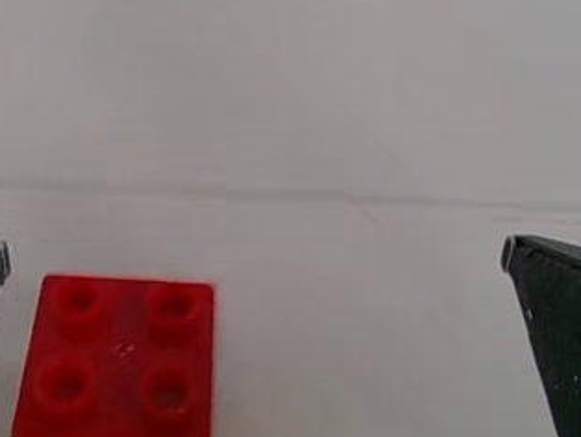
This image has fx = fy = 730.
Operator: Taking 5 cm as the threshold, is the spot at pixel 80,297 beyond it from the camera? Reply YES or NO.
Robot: YES.
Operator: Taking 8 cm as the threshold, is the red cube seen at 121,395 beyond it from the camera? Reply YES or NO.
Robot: YES.
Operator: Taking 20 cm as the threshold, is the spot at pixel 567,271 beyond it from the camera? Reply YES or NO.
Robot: NO.
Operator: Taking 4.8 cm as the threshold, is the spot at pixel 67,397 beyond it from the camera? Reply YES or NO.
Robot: YES.
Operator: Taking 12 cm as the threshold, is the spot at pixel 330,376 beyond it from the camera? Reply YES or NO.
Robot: YES.
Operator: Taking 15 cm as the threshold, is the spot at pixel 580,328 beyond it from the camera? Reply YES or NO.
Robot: NO.
